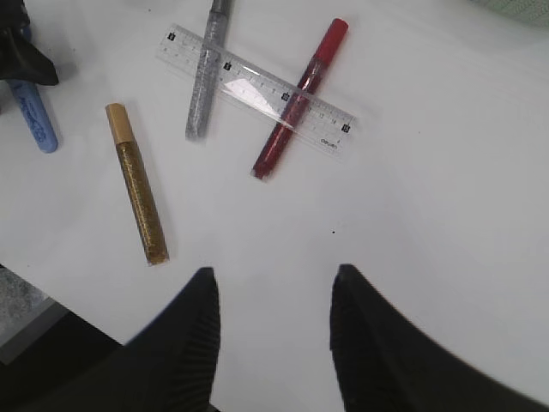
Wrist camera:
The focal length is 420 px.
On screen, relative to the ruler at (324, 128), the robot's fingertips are lower.
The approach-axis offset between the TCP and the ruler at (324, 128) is 19 centimeters.
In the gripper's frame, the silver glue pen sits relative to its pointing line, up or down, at 6 centimeters up.
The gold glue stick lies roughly 24 centimeters from the fingertips.
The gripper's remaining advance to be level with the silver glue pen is 25 centimeters.
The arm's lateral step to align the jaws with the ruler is 4 centimeters right.
